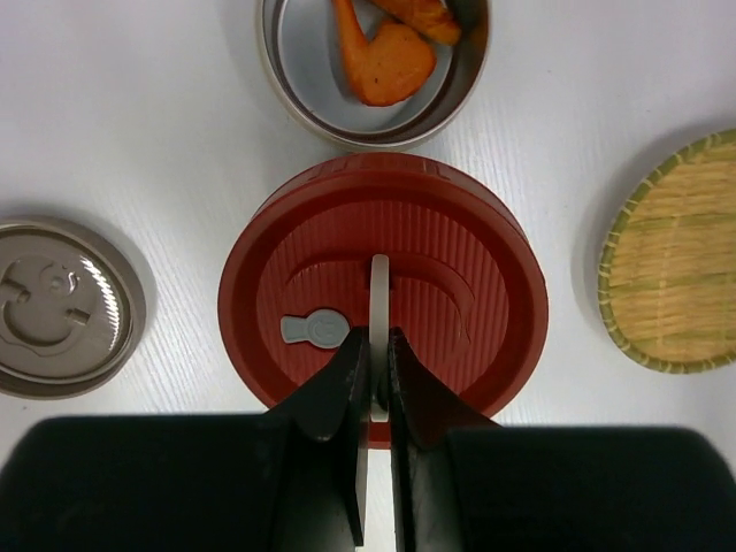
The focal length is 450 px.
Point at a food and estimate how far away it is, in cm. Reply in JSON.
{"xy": [386, 68], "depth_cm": 23.3}
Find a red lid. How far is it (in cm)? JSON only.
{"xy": [468, 296], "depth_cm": 14.9}
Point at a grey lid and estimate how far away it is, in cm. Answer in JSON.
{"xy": [73, 301], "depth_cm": 27.8}
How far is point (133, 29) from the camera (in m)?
0.238
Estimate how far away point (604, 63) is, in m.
0.274
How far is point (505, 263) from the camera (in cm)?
14.4
